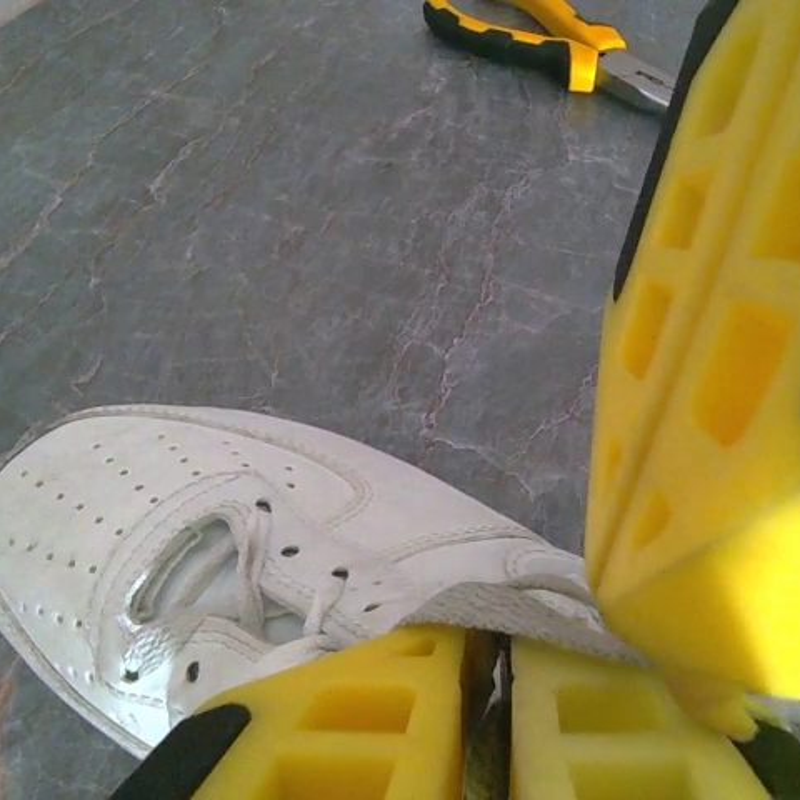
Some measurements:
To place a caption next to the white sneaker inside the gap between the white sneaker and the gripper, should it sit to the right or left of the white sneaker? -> right
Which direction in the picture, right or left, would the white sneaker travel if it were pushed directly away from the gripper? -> left
